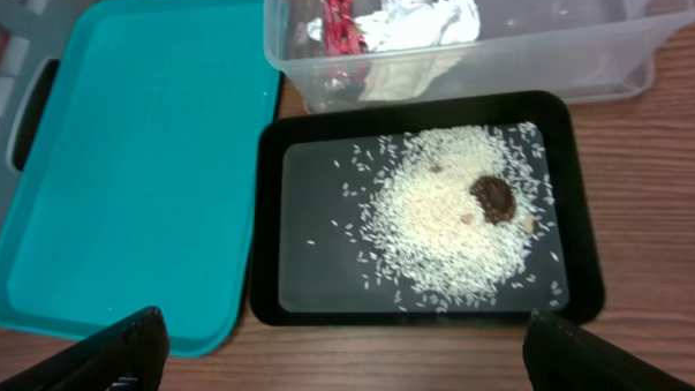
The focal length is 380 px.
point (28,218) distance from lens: 16.8 inches
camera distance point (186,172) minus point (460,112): 2.6 inches
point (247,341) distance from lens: 13.5 inches
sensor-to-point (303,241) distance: 14.0 inches
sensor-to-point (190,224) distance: 15.1 inches
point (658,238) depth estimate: 11.8 inches
